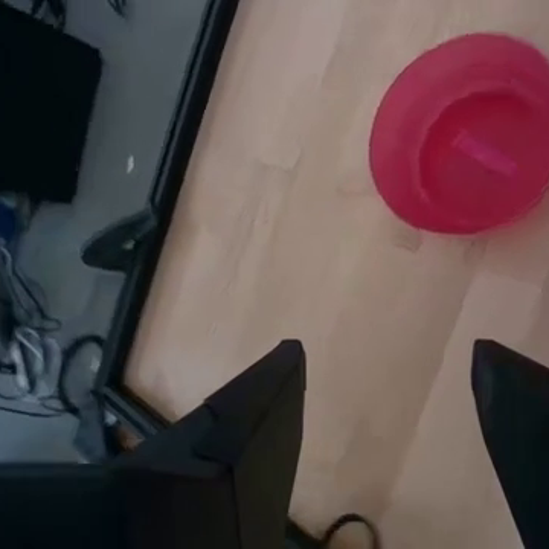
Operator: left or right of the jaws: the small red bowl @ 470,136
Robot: right
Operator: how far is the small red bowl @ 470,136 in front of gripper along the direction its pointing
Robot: 24.0 cm
